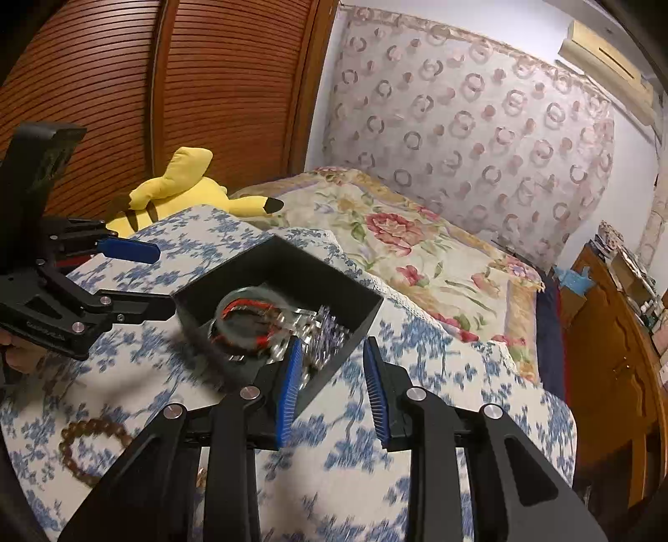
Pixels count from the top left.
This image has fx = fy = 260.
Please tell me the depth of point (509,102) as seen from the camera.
around 1131 millimeters

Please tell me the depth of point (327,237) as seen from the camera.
around 821 millimeters

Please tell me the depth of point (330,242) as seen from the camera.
around 810 millimeters

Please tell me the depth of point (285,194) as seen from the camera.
around 987 millimeters

